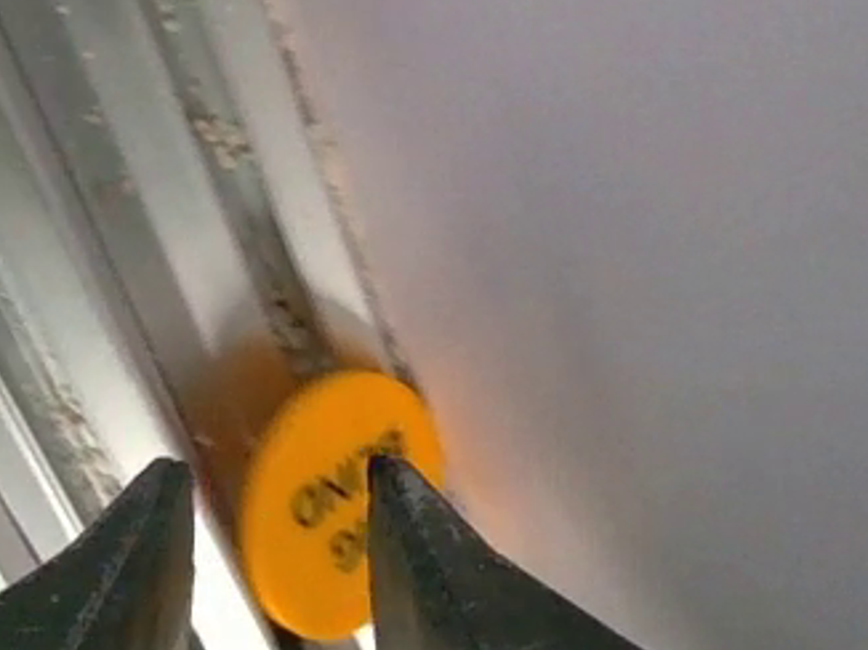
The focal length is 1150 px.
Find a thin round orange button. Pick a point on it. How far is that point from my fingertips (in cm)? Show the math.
Where the fingertips would meet: at (279, 478), depth ≈ 14.9 cm
Thin round orange button: at (355, 419), depth ≈ 20.3 cm
Forward = object depth − fingertip depth = 20.3 − 14.9 = 5.4 cm
Right of the fingertips ≈ 1.3 cm
Down from the fingertips ≈ -0.4 cm
Total distance = √(forward² + right² + down²) = √(5.4² + 1.3² + (-0.4)²) = 5.6 cm
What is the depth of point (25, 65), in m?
0.179
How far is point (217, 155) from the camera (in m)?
0.199
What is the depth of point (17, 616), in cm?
9.1
